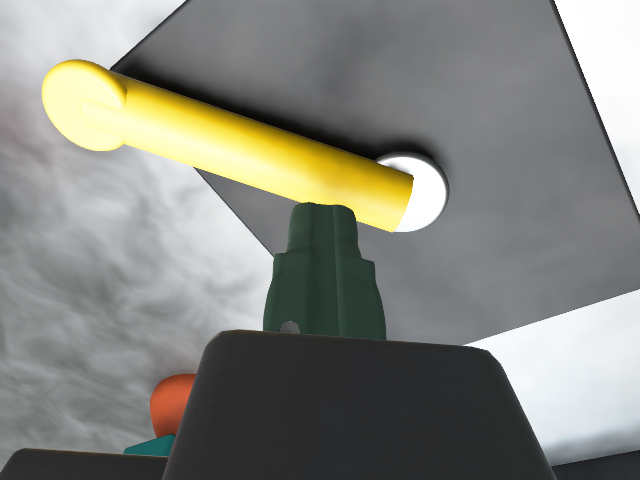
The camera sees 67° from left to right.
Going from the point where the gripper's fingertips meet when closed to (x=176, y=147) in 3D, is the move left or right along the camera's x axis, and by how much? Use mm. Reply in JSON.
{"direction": "left", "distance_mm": 56}

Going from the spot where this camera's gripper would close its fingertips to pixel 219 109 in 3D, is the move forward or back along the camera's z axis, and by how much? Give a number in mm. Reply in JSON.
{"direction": "forward", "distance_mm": 23}

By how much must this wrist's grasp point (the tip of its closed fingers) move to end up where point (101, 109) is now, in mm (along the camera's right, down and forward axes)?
(-83, -44, 12)

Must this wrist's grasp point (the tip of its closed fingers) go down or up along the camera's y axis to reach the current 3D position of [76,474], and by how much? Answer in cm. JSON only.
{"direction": "down", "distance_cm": 3.3}

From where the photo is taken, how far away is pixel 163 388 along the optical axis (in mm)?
407

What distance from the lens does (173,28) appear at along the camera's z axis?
0.618 ft

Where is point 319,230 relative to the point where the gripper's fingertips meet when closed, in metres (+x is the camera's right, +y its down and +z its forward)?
(-0.001, 0.002, -0.023)

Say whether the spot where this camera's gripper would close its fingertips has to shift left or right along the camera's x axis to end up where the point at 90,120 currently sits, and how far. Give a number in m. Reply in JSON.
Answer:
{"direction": "left", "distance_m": 0.089}

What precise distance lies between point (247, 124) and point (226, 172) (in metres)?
0.02

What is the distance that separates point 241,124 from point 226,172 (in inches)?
0.78

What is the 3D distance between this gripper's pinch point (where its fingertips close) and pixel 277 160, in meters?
0.04

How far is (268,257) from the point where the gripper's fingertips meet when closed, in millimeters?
154

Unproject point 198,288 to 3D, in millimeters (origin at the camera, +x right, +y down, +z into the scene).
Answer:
(-87, 35, 344)

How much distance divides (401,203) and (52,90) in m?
0.14

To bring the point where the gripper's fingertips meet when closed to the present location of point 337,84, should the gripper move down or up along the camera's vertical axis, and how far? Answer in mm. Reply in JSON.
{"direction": "up", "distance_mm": 57}

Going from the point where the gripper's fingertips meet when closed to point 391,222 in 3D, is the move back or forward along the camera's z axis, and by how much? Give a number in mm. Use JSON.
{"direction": "forward", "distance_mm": 24}

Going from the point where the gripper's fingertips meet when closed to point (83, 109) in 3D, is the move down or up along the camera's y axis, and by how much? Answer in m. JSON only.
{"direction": "up", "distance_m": 0.044}

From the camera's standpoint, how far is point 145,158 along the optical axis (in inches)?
11.23

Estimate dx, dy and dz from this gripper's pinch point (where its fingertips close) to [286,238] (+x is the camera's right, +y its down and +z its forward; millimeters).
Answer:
(-18, 4, 74)

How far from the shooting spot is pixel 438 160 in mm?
206
